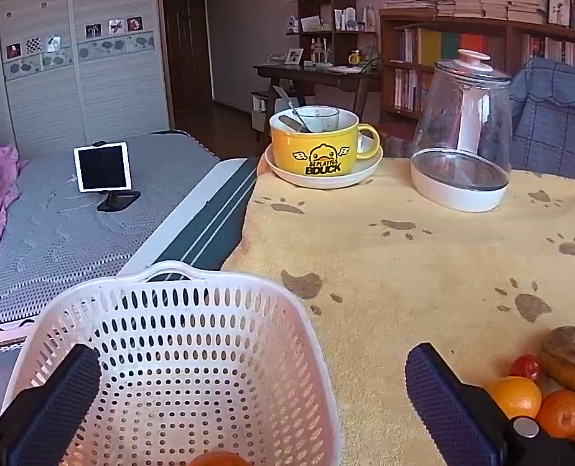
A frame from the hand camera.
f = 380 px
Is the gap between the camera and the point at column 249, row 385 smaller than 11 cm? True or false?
False
